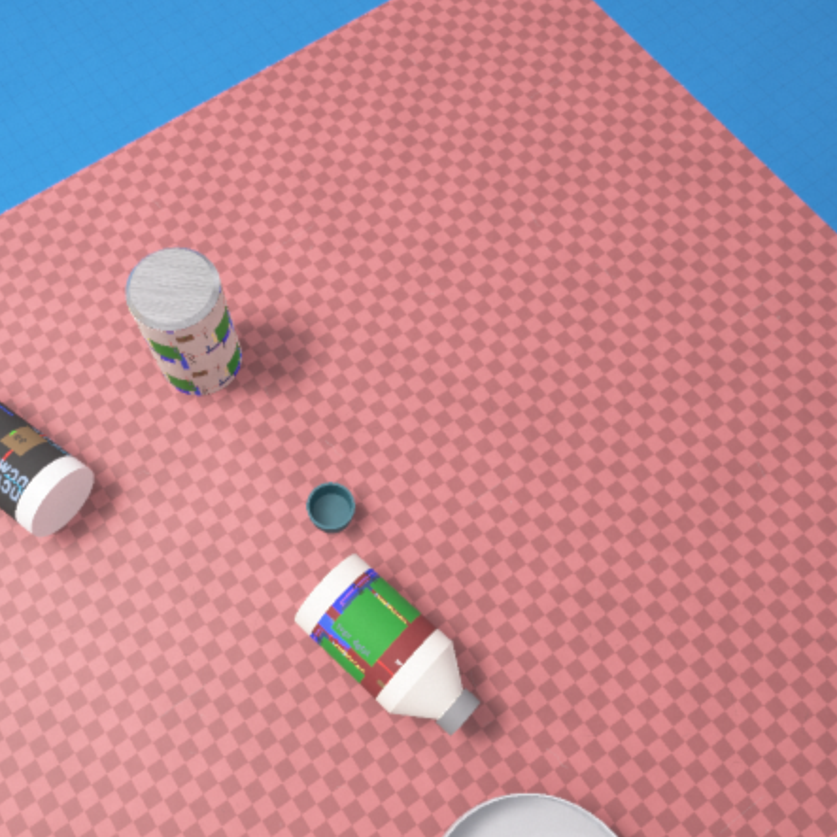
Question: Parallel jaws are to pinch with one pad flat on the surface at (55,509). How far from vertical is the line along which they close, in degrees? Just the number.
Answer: 90

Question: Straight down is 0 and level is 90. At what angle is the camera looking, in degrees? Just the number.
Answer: 22

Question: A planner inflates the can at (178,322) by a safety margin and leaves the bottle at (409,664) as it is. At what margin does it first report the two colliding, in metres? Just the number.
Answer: 0.177

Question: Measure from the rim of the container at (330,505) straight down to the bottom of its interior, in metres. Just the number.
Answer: 0.018

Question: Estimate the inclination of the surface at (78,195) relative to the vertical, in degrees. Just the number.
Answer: 90

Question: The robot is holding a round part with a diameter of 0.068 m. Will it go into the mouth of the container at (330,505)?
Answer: No.

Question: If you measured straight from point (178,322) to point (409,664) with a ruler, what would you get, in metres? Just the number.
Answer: 0.273

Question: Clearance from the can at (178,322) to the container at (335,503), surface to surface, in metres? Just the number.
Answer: 0.116

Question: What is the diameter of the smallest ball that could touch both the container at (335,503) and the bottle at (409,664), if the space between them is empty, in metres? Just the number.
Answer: 0.027

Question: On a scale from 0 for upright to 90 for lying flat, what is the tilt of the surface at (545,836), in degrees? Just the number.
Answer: 90

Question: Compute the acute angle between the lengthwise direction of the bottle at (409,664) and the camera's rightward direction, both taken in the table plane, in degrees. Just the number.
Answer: 41

